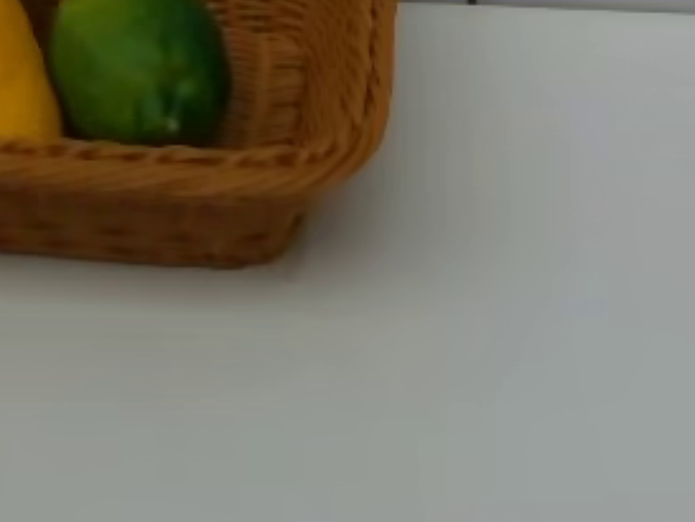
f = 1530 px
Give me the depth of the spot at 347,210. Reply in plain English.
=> The range from the camera to the spot at 347,210 is 57.3 centimeters.
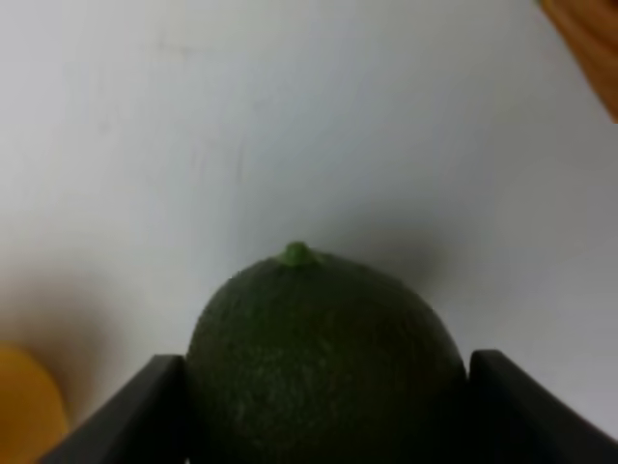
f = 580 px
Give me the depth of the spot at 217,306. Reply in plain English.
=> The range from the camera to the spot at 217,306 is 10.8 centimeters.
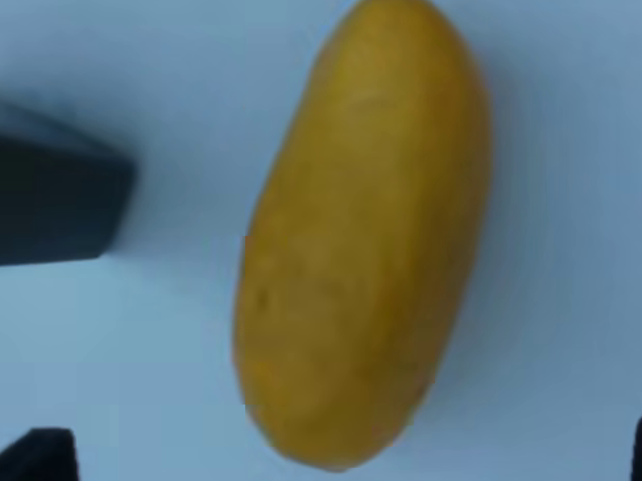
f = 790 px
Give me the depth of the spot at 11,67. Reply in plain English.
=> The range from the camera to the spot at 11,67 is 26.0 centimeters.
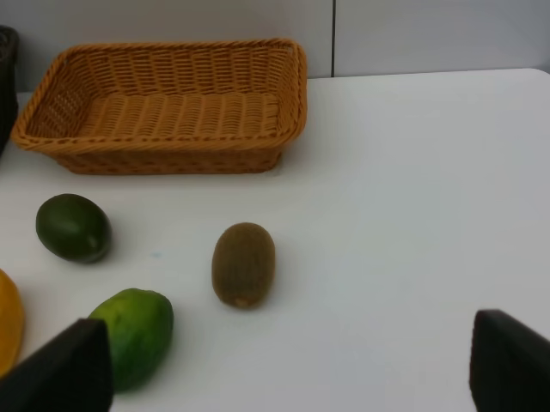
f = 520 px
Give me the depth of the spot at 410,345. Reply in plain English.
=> The range from the camera to the spot at 410,345 is 40.9 centimeters.
